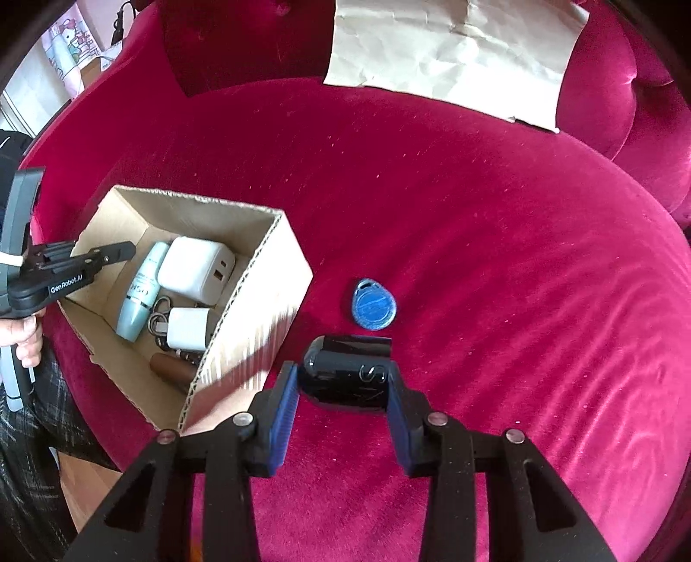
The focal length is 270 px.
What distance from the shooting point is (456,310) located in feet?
0.51

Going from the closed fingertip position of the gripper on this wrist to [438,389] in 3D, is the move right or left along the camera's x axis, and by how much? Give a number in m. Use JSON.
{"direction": "right", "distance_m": 0.056}

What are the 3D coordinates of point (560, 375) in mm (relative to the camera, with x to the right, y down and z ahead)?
(149, 51, 129)

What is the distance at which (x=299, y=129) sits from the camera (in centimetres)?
22.9

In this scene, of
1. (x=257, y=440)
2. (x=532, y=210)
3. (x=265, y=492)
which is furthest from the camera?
(x=532, y=210)

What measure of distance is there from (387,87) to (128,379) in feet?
1.22

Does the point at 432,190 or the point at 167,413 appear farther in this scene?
the point at 432,190

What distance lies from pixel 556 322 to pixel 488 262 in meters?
0.07

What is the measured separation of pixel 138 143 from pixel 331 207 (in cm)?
43.5

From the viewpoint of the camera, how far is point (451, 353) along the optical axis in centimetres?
14.8

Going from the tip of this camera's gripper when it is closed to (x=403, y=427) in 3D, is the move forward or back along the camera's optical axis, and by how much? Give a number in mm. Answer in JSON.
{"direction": "back", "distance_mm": 53}

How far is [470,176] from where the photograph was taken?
184 millimetres

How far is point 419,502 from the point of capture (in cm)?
12.2

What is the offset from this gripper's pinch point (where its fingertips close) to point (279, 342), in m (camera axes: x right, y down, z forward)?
(-0.038, -0.011, 0.027)

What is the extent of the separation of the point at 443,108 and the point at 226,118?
27.0 centimetres

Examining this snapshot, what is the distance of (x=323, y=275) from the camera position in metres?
0.17

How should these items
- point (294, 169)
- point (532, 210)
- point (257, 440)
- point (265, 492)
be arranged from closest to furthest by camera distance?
point (257, 440) → point (265, 492) → point (532, 210) → point (294, 169)

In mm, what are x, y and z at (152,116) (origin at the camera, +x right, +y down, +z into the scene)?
(-384, -375, 338)

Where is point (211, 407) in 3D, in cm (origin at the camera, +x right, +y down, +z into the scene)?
(-5.8, 4.8, 10.2)

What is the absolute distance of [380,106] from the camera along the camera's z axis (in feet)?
0.75

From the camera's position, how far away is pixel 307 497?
13.1 cm

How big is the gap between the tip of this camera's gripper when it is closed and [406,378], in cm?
4.3

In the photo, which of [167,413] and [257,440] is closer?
[257,440]

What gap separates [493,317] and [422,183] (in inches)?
4.49

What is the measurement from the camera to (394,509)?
12.3 centimetres

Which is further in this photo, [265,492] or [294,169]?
[294,169]

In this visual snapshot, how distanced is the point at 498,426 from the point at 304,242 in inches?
7.05
